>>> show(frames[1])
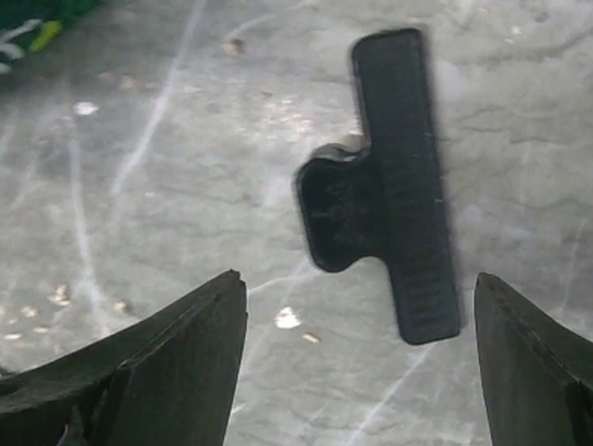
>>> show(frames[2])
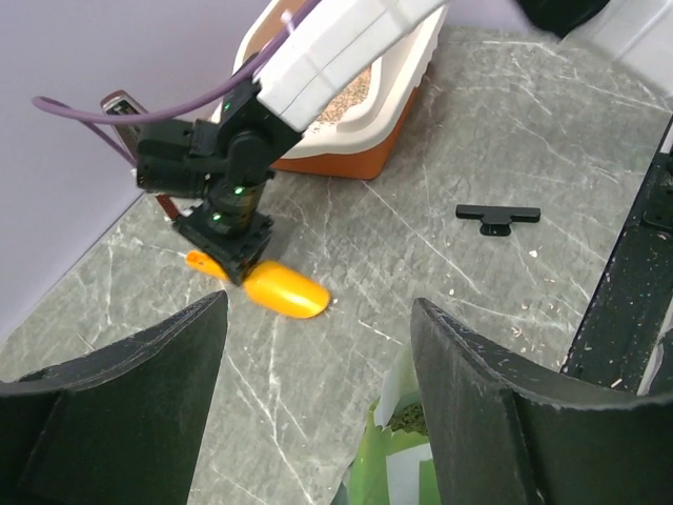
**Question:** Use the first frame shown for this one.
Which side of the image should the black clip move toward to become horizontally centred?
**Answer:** left

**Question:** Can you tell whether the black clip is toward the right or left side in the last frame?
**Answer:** right

